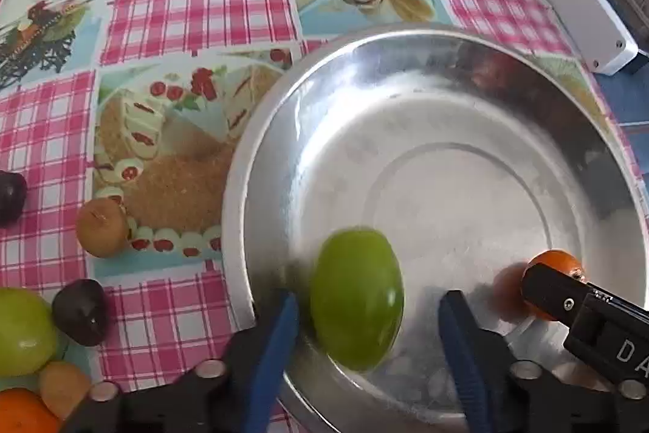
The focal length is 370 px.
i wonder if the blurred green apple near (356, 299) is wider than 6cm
no
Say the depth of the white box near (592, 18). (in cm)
Its depth is about 26.9cm.
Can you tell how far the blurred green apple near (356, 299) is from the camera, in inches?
Maybe 5.0in.
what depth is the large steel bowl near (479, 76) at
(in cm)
Depth: 21.2cm.
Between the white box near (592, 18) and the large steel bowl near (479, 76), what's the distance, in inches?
Roughly 7.0in in a straight line.
